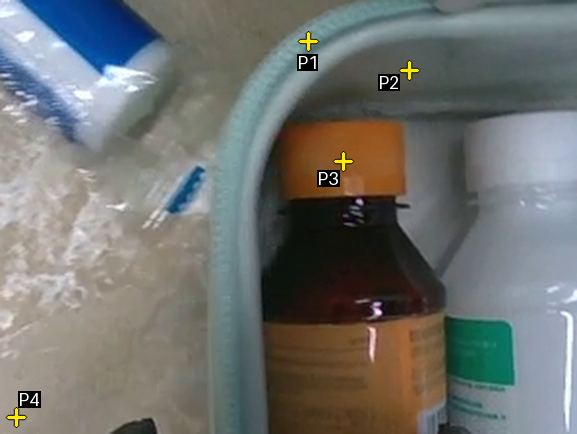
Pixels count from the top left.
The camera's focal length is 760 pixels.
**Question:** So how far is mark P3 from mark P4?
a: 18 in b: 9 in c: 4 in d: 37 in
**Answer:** c

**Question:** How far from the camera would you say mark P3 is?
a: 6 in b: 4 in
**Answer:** a

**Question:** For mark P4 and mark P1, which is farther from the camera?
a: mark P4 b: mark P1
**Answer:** a

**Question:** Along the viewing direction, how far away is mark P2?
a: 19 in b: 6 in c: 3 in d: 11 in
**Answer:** b

